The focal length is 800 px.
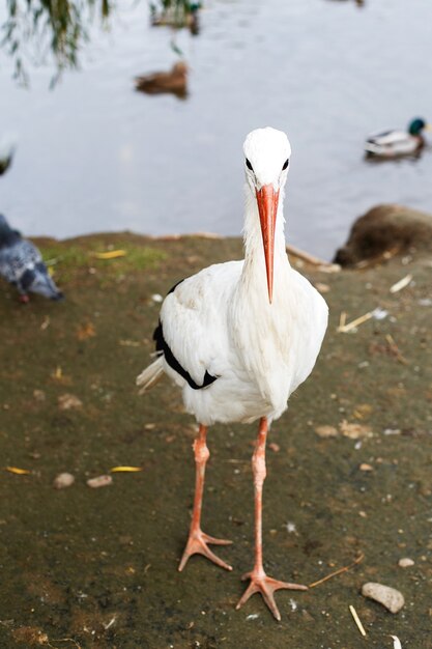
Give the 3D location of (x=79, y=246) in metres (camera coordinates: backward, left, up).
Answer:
(-7.98, 1.36, 0.78)

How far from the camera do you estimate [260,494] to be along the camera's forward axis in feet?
13.9

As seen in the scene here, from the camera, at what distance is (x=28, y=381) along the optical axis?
19.0ft

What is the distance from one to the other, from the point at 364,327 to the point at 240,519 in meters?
2.31

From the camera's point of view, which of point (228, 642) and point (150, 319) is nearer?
point (228, 642)

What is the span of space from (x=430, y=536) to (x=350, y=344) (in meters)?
2.06

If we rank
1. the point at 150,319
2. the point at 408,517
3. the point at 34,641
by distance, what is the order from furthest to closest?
the point at 150,319 → the point at 408,517 → the point at 34,641

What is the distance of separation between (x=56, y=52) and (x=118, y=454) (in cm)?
383

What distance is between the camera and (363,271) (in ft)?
26.2

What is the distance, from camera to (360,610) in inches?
158

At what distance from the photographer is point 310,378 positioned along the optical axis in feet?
19.1

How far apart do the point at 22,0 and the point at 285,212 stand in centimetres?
635

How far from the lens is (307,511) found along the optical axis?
4.66m

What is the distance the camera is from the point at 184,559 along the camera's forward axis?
429cm

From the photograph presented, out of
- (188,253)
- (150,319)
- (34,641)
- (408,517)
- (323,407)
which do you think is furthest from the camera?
(188,253)

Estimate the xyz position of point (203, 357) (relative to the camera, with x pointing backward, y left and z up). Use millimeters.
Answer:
(-3760, 58, -152)

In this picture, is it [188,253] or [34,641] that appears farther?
[188,253]

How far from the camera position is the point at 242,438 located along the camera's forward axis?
5.28m

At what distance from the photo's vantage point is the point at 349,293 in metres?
6.93

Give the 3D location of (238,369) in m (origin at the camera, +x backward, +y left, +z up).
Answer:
(-3.69, -0.10, -0.21)

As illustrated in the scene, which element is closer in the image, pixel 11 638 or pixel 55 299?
pixel 11 638

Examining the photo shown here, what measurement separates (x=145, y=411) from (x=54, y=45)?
11.3 feet

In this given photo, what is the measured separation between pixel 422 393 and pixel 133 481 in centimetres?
213
